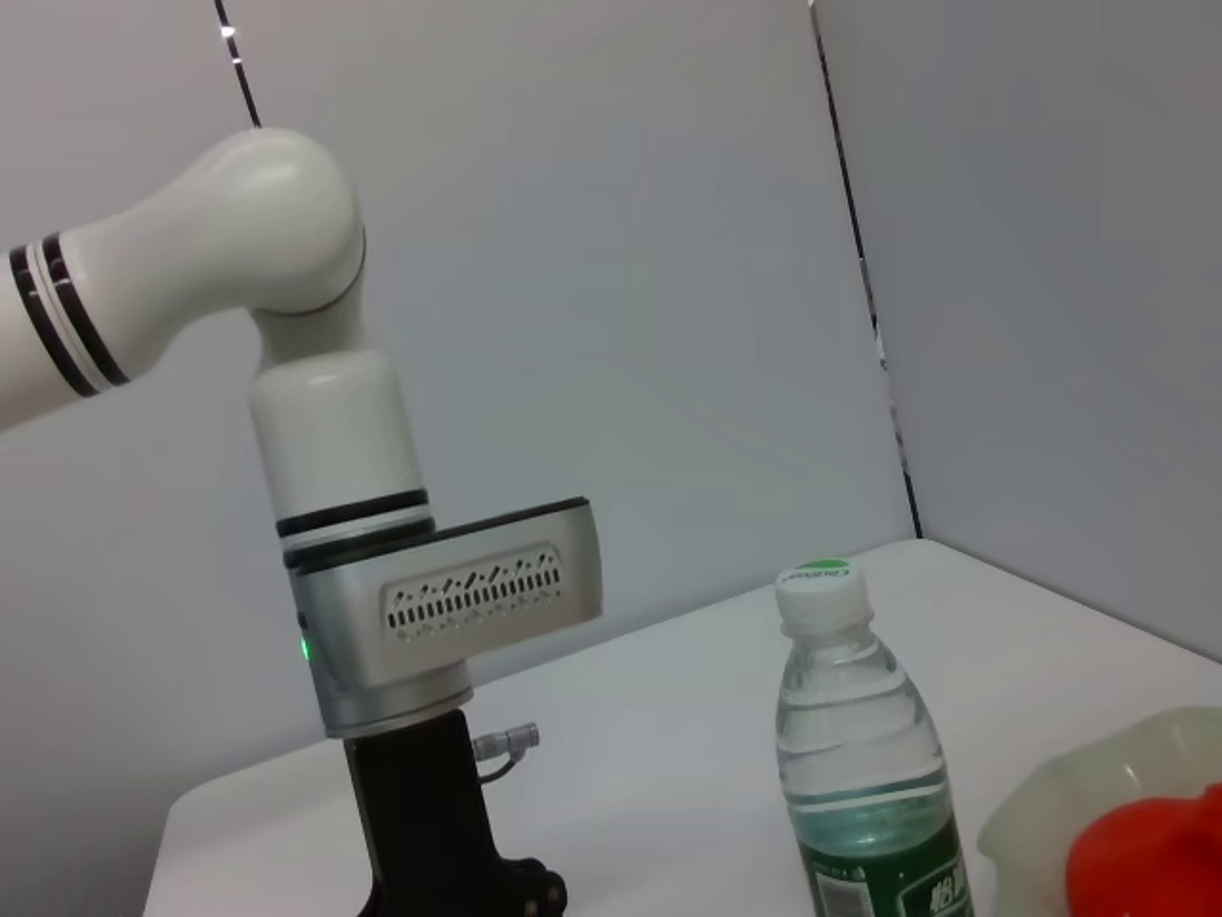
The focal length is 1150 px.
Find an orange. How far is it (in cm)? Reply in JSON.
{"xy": [1156, 862], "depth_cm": 40.7}
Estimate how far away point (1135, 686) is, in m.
0.635
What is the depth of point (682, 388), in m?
0.864
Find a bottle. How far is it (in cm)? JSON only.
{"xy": [860, 765], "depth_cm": 41.2}
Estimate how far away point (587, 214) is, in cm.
81.9
